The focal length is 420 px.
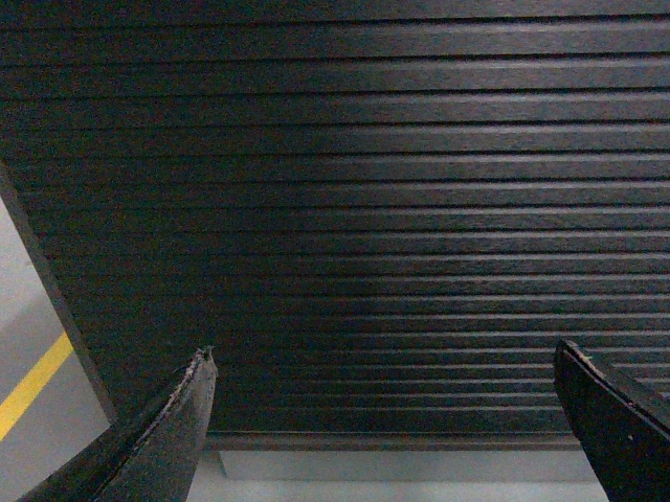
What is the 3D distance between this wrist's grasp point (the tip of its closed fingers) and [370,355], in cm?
33.8

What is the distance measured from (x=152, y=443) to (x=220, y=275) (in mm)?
324

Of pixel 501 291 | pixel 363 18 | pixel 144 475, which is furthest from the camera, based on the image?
pixel 501 291

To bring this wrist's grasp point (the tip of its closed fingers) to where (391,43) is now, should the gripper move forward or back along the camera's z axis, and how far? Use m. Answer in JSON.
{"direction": "forward", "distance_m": 0.189}

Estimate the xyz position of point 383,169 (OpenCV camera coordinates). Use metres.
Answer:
(0.030, -0.072, 0.333)

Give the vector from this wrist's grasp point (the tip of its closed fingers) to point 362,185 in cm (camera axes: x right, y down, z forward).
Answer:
(0.5, -8.3, 24.1)

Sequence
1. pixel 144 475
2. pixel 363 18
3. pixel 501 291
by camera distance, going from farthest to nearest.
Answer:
pixel 501 291, pixel 363 18, pixel 144 475

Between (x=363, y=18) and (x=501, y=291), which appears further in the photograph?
(x=501, y=291)

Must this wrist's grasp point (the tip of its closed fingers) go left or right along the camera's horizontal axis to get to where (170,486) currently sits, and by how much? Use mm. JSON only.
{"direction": "left", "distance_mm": 42}

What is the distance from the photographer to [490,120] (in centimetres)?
31.5

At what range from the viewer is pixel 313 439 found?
0.50 meters

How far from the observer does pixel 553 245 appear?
1.190 feet

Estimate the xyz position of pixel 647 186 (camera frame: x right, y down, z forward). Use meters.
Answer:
(0.243, -0.060, 0.338)

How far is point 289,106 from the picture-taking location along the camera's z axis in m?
0.31

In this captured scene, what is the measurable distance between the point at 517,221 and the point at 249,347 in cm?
27.8

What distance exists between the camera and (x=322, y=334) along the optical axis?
1.376 feet

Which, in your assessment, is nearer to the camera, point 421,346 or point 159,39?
point 159,39

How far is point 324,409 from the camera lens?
18.56 inches

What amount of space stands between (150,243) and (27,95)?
13.7 cm

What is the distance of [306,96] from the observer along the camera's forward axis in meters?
0.31

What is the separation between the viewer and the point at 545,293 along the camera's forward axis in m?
0.39

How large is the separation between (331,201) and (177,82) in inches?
5.62

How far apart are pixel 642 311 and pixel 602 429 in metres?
0.39

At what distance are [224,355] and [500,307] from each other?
0.937 feet

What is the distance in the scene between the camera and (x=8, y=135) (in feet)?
1.05

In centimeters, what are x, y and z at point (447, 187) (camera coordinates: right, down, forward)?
(8.1, -5.9, 33.9)

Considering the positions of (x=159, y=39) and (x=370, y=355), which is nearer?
(x=159, y=39)
